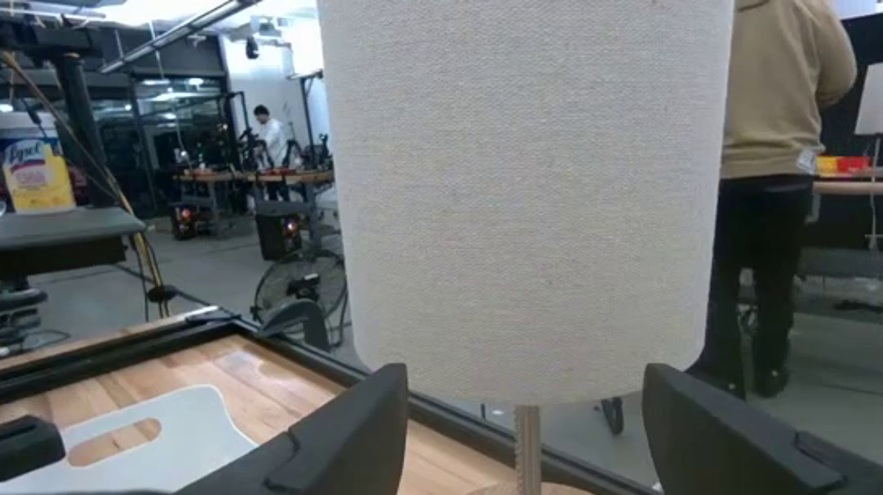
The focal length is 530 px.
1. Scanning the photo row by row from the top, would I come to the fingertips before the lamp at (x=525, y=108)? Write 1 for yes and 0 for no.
0
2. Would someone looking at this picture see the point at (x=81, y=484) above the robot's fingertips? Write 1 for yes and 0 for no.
0
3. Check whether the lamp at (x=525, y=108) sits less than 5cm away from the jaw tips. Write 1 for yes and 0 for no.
0
